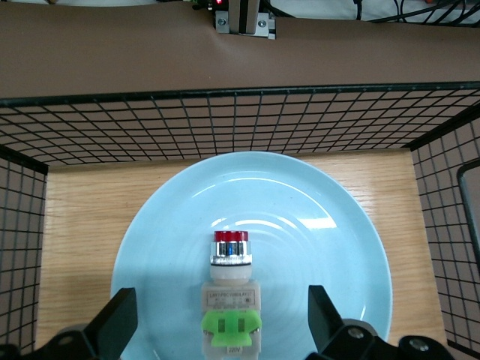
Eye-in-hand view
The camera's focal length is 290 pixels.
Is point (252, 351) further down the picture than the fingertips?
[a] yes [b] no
[a]
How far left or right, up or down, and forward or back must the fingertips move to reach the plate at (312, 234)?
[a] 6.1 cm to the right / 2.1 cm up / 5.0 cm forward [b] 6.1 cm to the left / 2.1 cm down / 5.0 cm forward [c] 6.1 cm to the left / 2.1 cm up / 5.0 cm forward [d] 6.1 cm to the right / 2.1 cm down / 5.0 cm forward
[a]
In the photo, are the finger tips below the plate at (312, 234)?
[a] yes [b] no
[a]
